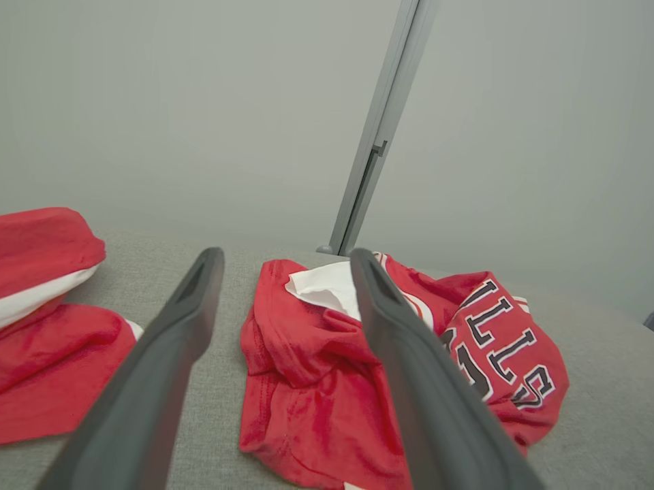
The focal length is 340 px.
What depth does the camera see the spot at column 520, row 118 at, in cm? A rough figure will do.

Around 73 cm.

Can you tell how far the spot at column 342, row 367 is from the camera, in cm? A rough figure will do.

Around 26 cm.

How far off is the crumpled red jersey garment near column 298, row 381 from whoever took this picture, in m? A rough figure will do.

Around 0.24 m.

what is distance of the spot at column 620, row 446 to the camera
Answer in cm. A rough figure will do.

Around 29 cm.

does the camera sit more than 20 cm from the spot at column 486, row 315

Yes.

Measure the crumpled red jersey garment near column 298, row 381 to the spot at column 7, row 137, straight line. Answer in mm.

Around 738 mm.

